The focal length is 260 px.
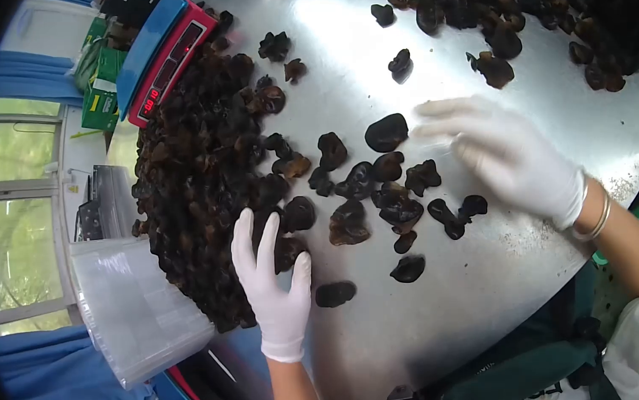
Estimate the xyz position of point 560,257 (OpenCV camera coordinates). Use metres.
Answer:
(0.266, 0.062, 0.192)

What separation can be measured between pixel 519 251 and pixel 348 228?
200 mm

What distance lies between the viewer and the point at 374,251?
0.298 m

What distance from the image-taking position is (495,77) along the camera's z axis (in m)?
0.225

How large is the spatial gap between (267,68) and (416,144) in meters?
0.273

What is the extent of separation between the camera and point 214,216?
0.359 metres

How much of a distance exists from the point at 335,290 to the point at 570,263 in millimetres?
293

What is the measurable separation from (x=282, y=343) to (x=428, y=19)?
443 millimetres

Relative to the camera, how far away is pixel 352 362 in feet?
1.034

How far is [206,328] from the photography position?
423mm

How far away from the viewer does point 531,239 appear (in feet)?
0.692

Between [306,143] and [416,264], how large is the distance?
0.689ft

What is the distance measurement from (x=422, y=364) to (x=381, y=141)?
28.7 centimetres

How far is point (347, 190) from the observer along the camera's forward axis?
0.976ft

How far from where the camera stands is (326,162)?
0.315 m

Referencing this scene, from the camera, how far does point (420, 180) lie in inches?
10.10

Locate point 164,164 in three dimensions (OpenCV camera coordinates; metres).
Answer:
(-0.257, -0.059, 0.371)

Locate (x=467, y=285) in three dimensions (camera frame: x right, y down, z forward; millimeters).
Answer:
(163, 95, 245)
